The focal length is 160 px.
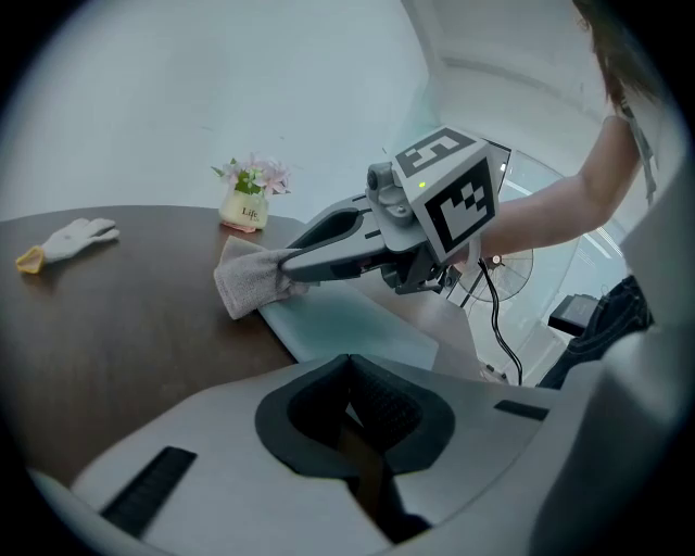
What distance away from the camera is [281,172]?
32.7 cm

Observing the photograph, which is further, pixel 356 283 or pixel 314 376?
pixel 356 283

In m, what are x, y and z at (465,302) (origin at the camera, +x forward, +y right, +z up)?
(1.366, 1.085, -0.242)

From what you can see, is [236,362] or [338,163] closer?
[236,362]

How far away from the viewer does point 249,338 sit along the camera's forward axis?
0.426 ft

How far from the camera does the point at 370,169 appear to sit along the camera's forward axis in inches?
5.06

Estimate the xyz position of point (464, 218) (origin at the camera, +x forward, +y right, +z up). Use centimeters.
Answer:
(9.5, 7.7, 3.9)

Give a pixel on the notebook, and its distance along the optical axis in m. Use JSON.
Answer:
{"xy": [348, 327], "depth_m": 0.180}

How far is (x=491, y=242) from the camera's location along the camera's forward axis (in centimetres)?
13.8

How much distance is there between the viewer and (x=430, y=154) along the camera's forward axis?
0.091 meters

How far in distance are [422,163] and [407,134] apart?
1.708m

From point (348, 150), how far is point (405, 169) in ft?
3.121

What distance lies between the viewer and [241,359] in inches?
4.28

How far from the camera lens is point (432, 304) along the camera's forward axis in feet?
1.269

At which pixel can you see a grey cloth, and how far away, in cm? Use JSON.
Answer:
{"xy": [247, 281], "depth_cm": 13.2}

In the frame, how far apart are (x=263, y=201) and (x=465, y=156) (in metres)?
0.438

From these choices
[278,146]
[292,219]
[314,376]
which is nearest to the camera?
[314,376]

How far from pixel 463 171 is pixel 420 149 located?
4.7 cm

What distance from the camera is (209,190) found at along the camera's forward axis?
0.401 m
